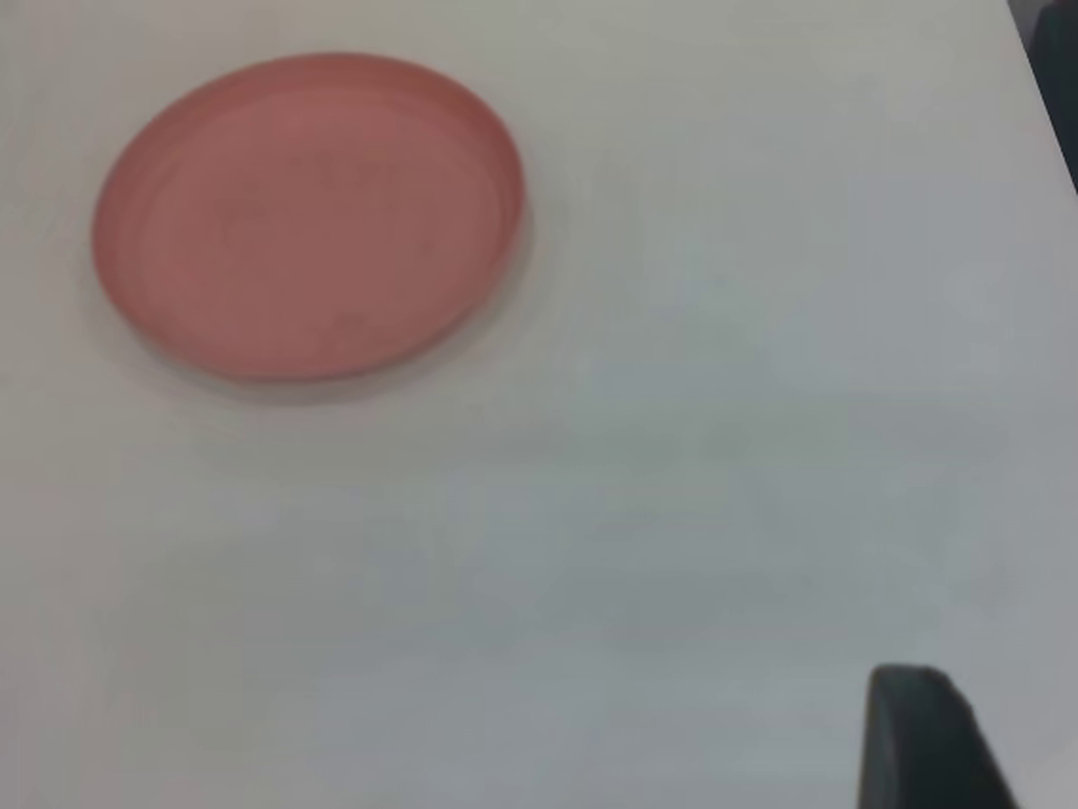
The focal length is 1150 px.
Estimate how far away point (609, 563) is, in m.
0.473
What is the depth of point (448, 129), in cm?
58.4
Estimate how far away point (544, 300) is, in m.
0.541
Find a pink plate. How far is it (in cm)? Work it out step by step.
Location: (309, 218)
Opposite edges: (95, 217), (520, 217)
Size in pixels = 520 - 95 = 425 px
True size ≈ 20.0 cm
Depth = focal length * true size / size in pixels = 1150 * 20.0 / 425 = 54.1 cm
